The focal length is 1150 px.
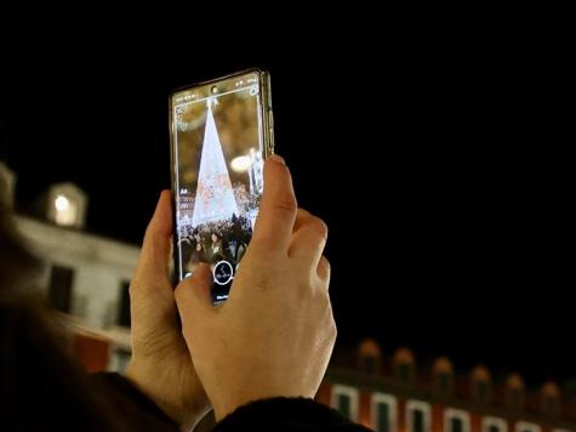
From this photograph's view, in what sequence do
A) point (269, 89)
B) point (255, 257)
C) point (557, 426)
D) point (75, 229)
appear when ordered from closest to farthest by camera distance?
1. point (255, 257)
2. point (269, 89)
3. point (75, 229)
4. point (557, 426)

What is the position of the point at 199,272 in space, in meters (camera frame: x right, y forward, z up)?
(-0.11, 1.39, -0.07)

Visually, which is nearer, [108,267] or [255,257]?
[255,257]

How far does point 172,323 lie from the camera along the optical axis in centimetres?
158

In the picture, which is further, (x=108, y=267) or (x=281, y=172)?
(x=108, y=267)

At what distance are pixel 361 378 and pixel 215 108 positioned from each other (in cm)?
4223

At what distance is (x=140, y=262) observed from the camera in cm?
170

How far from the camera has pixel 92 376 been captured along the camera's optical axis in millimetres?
787

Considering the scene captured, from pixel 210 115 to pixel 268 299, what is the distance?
0.86 metres

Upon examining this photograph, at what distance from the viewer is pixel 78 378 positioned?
0.73 m

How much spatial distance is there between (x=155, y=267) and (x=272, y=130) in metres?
0.34

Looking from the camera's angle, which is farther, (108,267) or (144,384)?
(108,267)

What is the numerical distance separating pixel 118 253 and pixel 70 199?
6.76 feet

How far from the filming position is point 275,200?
1208mm

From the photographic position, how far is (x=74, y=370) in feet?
2.40

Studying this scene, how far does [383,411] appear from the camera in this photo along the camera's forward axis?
144ft

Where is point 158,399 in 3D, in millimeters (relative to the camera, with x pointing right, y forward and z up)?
(-169, 1520, -239)

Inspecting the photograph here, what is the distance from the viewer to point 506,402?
47.2 m

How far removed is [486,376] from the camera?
47.1 meters

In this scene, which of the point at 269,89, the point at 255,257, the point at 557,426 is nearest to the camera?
the point at 255,257

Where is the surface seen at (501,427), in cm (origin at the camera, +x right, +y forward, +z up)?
(863, 4652, -856)

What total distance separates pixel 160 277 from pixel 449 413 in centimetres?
4521

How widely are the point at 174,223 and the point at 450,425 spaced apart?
4504 cm
